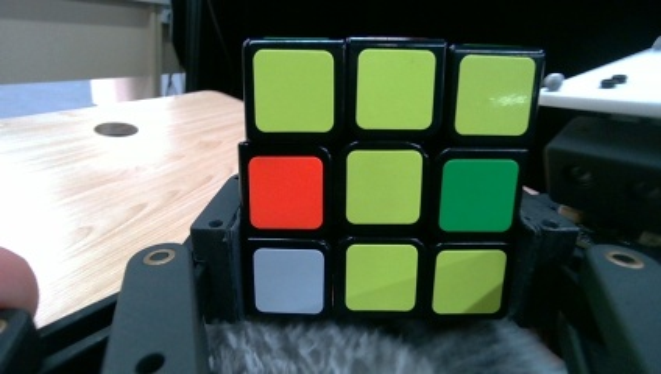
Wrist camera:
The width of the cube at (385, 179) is 1.7 cm.
